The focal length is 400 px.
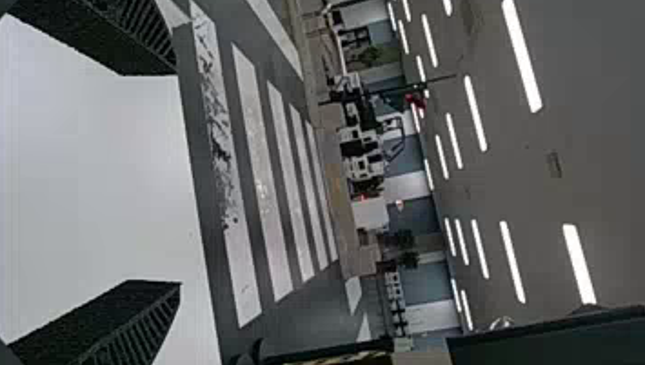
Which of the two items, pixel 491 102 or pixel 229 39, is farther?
pixel 491 102

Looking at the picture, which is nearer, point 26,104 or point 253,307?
point 26,104

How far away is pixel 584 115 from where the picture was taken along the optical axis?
3141mm

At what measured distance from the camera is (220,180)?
8.653 feet

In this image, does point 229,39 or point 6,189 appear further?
point 229,39

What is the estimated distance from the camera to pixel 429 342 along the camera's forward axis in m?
13.848

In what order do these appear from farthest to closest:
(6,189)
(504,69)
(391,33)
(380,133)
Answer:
(391,33) > (380,133) > (504,69) > (6,189)

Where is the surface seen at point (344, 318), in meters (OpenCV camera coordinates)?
(0.323, 2.021, 5.878)

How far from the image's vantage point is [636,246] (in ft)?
9.211

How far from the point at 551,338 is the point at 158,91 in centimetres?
152.8

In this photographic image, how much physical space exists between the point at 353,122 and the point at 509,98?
4868mm

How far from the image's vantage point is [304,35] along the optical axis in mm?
6899

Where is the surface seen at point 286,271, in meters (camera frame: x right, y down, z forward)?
(-0.329, 0.807, 3.598)

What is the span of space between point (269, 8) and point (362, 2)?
10.499 m

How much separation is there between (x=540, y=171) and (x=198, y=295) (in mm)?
4508

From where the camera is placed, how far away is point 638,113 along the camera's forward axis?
2472 mm

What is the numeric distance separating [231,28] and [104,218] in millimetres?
3406

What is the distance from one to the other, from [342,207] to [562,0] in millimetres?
4967

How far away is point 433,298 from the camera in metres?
14.405

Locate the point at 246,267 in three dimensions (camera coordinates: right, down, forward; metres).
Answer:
(-0.530, 0.593, 2.753)

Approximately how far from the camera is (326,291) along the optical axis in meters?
5.057

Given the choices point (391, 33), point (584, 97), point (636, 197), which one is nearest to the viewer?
point (636, 197)

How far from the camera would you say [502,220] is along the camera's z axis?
20.489 ft
